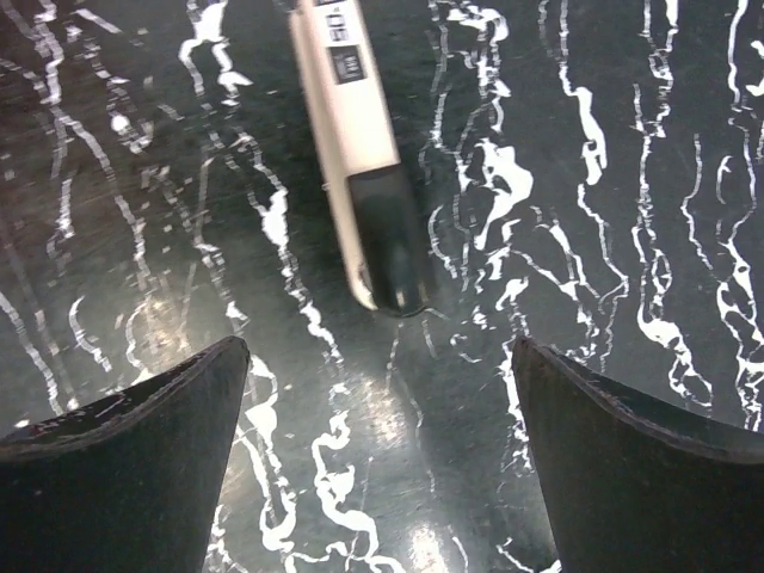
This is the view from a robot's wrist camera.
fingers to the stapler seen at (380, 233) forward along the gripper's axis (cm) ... 6
